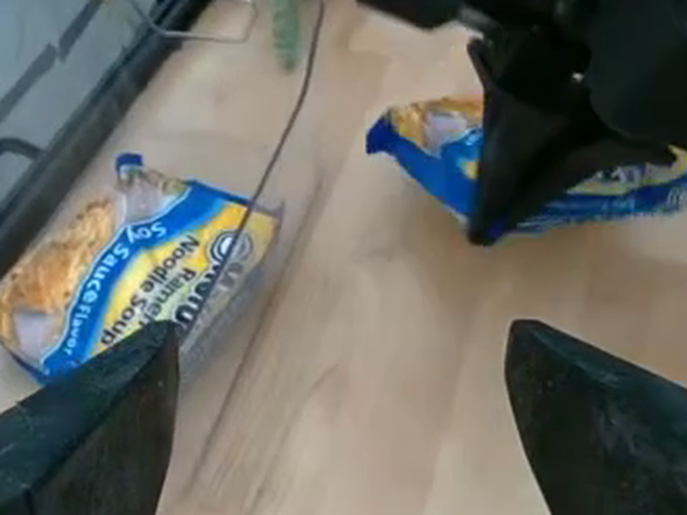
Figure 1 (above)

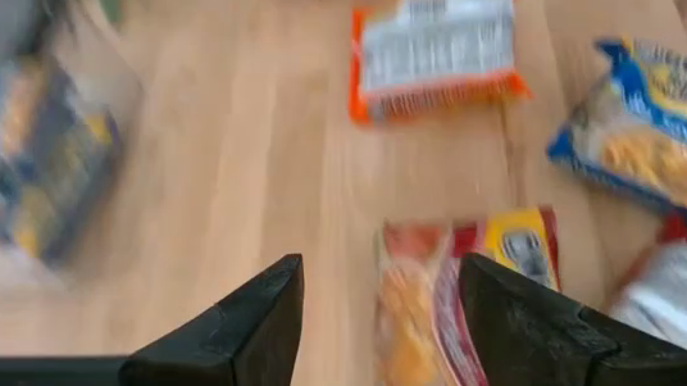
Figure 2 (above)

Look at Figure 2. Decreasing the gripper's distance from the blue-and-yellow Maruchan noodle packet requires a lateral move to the right.
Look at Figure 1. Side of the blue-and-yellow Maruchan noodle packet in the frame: left.
